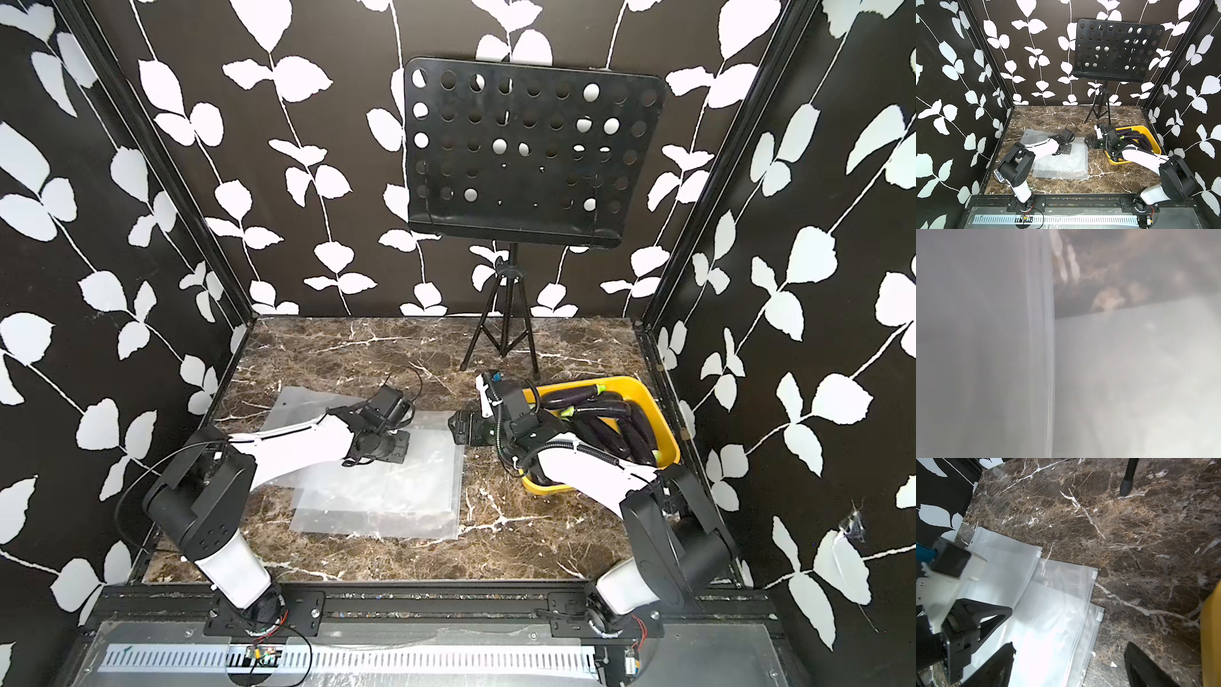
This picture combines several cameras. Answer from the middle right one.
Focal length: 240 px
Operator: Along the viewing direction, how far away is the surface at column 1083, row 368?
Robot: Approx. 11.7 cm.
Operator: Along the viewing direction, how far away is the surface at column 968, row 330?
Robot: Approx. 11.1 cm.
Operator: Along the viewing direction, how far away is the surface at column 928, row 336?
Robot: Approx. 10.9 cm.
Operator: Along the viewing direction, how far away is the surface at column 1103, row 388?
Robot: Approx. 11.7 cm.
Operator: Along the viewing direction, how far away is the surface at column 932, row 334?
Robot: Approx. 10.9 cm.
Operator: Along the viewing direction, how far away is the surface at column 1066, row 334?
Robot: Approx. 11.6 cm.
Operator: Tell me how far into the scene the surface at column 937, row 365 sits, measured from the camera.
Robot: Approx. 10.9 cm.
